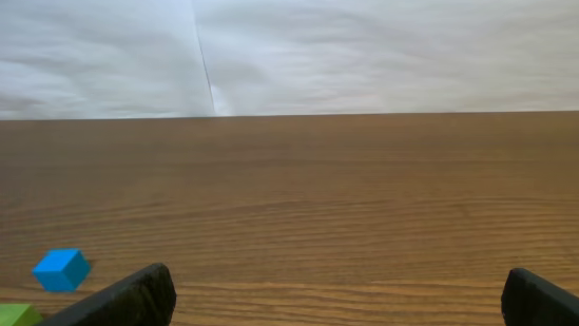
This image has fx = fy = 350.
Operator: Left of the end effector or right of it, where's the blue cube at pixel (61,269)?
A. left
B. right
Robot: A
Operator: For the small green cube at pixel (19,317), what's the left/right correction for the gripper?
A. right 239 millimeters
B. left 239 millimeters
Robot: B
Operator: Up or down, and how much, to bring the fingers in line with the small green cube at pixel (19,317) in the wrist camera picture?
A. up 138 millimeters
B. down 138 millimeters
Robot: B
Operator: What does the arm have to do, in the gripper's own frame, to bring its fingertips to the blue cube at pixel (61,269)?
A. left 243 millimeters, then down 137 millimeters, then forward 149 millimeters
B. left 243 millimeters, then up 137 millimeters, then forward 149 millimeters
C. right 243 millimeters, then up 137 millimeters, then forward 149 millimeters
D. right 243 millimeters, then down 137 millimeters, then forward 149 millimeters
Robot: A
